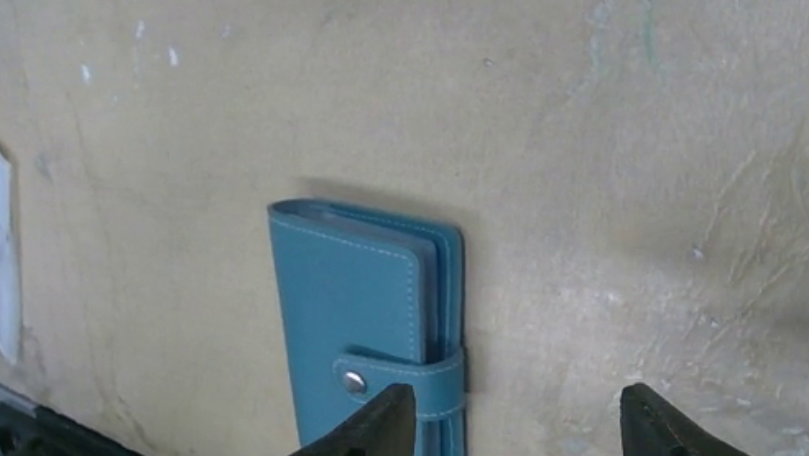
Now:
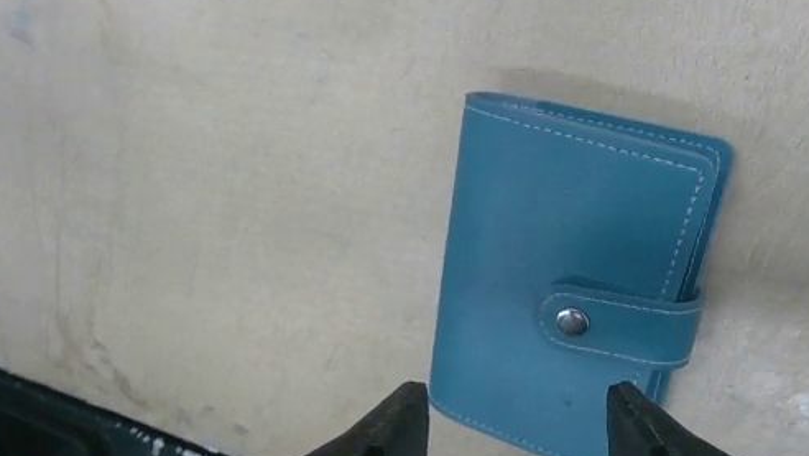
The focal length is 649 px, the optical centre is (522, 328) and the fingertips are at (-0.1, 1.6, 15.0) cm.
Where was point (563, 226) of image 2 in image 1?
[338, 306]
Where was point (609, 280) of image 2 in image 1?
[376, 347]
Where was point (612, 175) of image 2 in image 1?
[358, 265]
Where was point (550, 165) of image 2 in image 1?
[321, 259]
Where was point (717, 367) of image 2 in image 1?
[496, 416]
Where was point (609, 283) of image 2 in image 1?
[376, 350]
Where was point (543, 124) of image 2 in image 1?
[313, 228]
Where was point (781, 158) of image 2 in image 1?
[496, 237]
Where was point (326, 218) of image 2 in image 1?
[230, 299]
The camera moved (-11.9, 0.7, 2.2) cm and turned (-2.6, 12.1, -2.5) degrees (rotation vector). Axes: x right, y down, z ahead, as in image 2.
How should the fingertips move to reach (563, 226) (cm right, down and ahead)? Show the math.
In image 1: (338, 306)
Lens distortion: small
Corrected for the turn = (338, 306) rotated by (2.6, -12.1, 2.5) degrees = (179, 261)
Parallax in x = 179 − 563 = -384 px
Pixels from centre = 179 − 522 = -343 px
Depth = (focal length × move right − pixels from centre × move ahead) ÷ parallax = (649 × (-11.9) − (-343) × 2.2) ÷ (-384) = (-7723.1 − (-754.6)) ÷ (-384) = -6968.5 ÷ (-384) = 18.1 cm
Right of the camera = (x − centre x) × depth ÷ focal length = (563 − 522) × 18.1 ÷ 649 = 1.1 cm
Down from the camera = (y − centre y) × depth ÷ focal length = (226 − 328) × 18.1 ÷ 649 = -2.8 cm
Offset = (right, down, depth) − fingertips = (1.1, -2.8, 18.1) − (-0.1, 1.6, 15.0) = (1.2, -4.4, 3.1) cm
Is that point where the fingertips would close? no
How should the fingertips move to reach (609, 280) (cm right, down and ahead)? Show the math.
In image 1: (376, 347)
Lens distortion: small
Corrected for the turn = (376, 347) rotated by (2.6, -12.1, 2.5) degrees = (222, 308)
Parallax in x = 222 − 609 = -387 px
Pixels from centre = 222 − 522 = -300 px
Depth = (focal length × move right − pixels from centre × move ahead) ÷ parallax = (649 × (-11.9) − (-300) × 2.2) ÷ (-387) = (-7723.1 − (-660)) ÷ (-387) = -7063.1 ÷ (-387) = 18.3 cm
Right of the camera = (x − centre x) × depth ÷ focal length = (609 − 522) × 18.3 ÷ 649 = 2.5 cm
Down from the camera = (y − centre y) × depth ÷ focal length = (280 − 328) × 18.3 ÷ 649 = -1.4 cm
Offset = (right, down, depth) − fingertips = (2.5, -1.4, 18.3) − (-0.1, 1.6, 15.0) = (2.6, -3.0, 3.3) cm
Is that point where the fingertips would close? no
